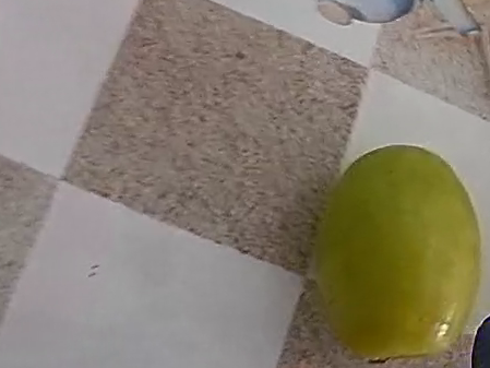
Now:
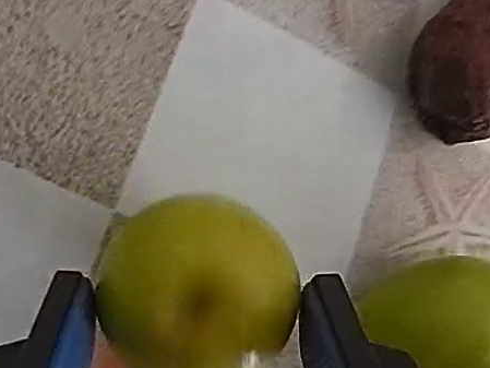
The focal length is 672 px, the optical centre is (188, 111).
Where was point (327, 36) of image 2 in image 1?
[484, 103]
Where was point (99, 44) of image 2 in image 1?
[284, 127]
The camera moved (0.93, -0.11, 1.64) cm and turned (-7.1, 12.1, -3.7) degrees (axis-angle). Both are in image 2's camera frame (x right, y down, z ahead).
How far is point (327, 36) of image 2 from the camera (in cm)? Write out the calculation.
In image 1: (484, 103)
Lens distortion: too large to triangulate
Depth ~ 17.9 cm
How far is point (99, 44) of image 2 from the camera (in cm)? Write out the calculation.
In image 1: (284, 127)
Lens distortion: small
With the camera's turn undone = (284, 127) rotated by (7.1, -12.1, 3.7) degrees = (143, 45)
Parallax in x = 143 - 99 = 44 px
Pixels from centre = 143 - 188 = -45 px
Depth = (focal length * move right - pixels from centre * move ahead) / parallax = (672 * 0.93 - (-45) * 1.64) / 44 = (624.96 - (-73.8)) / 44 = 698.76 / 44 = 15.9 cm
